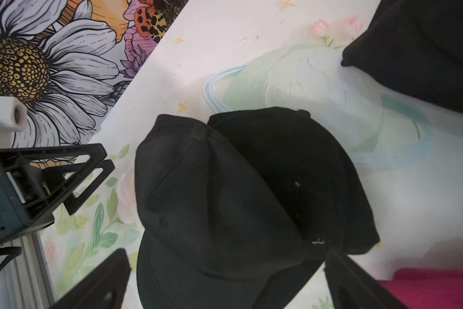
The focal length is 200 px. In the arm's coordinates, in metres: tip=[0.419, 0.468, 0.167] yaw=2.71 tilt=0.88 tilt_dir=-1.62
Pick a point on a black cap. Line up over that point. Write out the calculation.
Black cap: at (235, 242)
Where the gripper would land: (284, 232)
Gap right in the image ≈ -0.022 m
Gap up in the image ≈ -0.002 m
Image right, in the arm's axes = (cos(yaw), sin(yaw)) = (cos(2.71), sin(2.71)) = (-0.908, 0.418)
Image up, in the arm's axes = (-sin(yaw), cos(yaw)) = (-0.418, -0.908)
Move = gap right * image right + gap up * image up = -0.022 * (-0.908, 0.418) + (-0.002) * (-0.418, -0.908) = (0.021, -0.007) m
Goal = tip + move = (0.419, 0.468) + (0.021, -0.007) = (0.440, 0.461) m
Length of the move = sqrt(0.021^2 + (-0.007)^2) = 0.022 m
Lined up already (within 0.02 m)? 0.022 >= 0.02, so no
